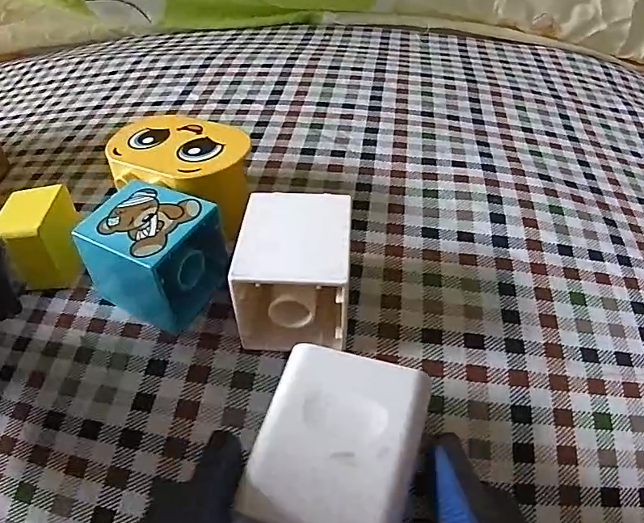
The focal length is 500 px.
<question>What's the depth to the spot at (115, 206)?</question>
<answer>Roughly 0.151 meters.</answer>
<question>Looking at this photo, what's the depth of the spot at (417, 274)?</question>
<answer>Roughly 0.170 meters.</answer>
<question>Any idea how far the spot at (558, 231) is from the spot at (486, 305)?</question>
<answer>Roughly 0.055 meters.</answer>
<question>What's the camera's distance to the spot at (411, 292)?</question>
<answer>Roughly 0.164 meters.</answer>
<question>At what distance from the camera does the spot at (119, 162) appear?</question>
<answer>Roughly 0.170 meters.</answer>
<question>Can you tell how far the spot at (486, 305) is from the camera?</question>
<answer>Roughly 0.160 meters.</answer>
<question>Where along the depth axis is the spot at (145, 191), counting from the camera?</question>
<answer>Roughly 0.156 meters.</answer>
